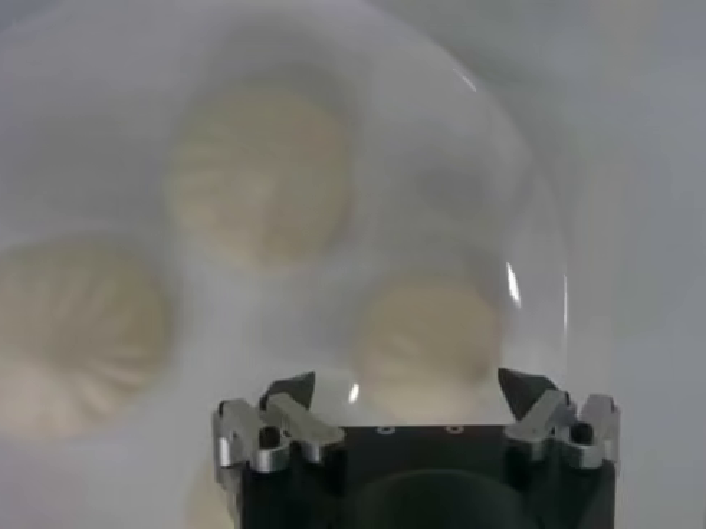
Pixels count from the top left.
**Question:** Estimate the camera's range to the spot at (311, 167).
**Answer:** 23 centimetres, roughly.

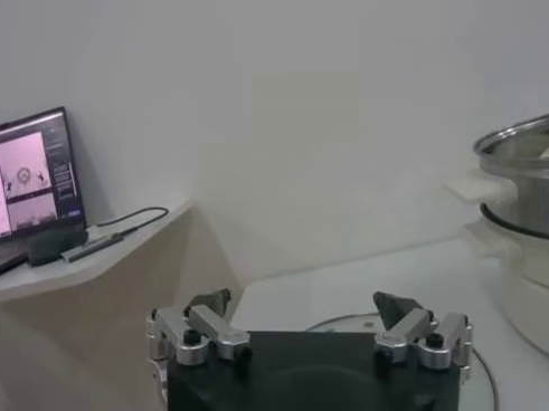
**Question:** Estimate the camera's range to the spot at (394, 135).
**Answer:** 66 centimetres, roughly.

